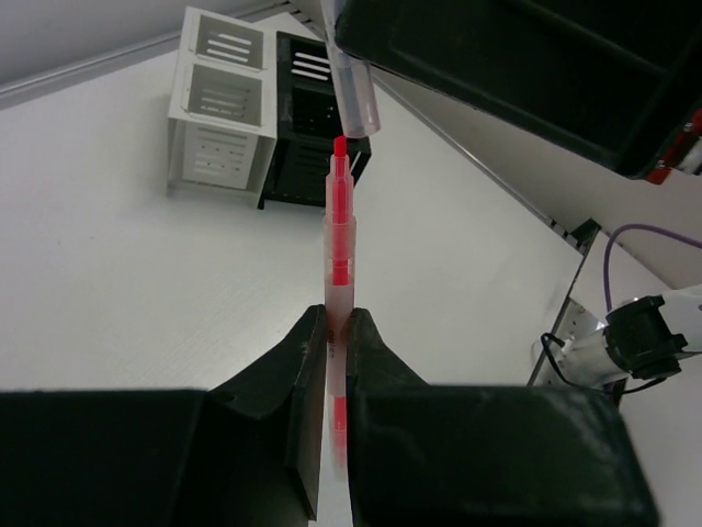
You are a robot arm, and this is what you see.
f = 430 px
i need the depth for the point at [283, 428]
Somewhere near 6.3cm.
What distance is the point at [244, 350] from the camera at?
Looks like 45.4cm.
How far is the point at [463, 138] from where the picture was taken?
Close to 83.0cm.
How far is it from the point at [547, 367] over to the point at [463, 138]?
It's about 46.3cm.
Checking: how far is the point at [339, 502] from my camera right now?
It's 41.3cm away.
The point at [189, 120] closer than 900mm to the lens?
Yes.
